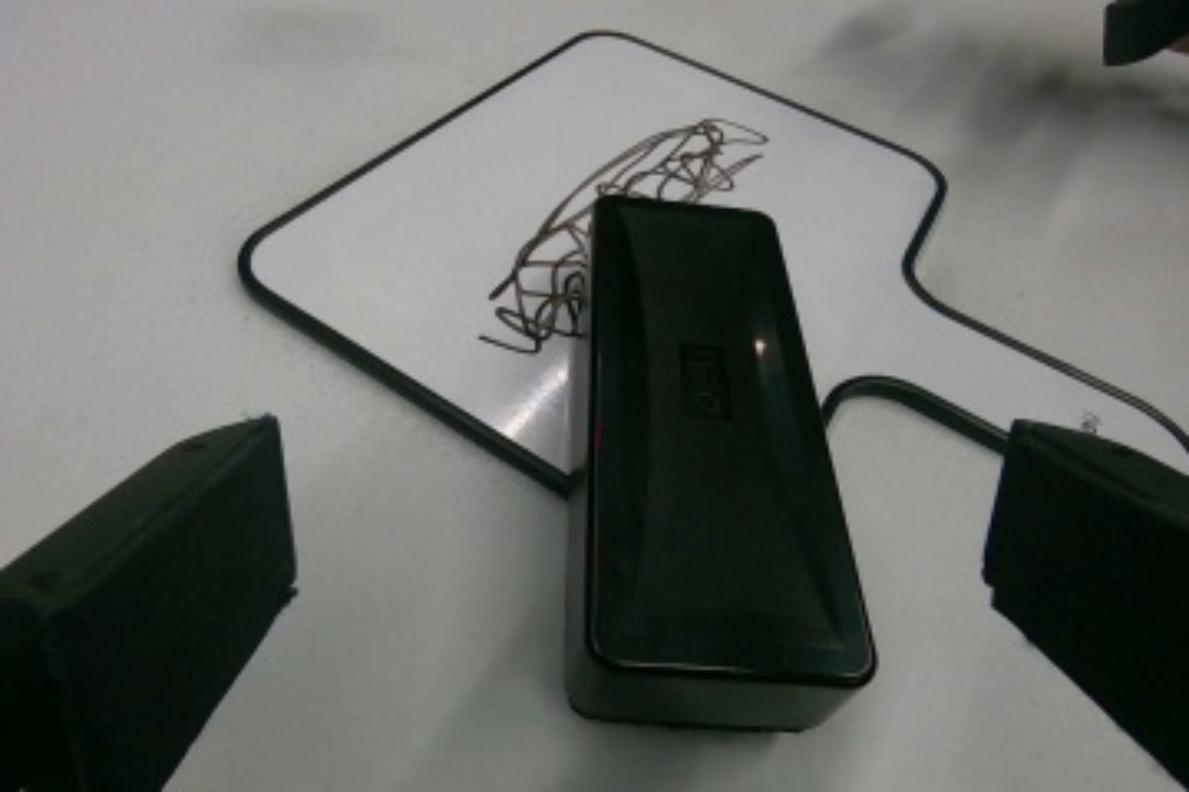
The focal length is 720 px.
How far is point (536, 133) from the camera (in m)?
0.26
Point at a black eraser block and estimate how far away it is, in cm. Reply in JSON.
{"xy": [718, 635], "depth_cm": 12.1}
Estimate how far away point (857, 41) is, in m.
0.34
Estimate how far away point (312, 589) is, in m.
0.15
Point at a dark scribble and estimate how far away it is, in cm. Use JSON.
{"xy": [678, 166], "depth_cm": 25.2}
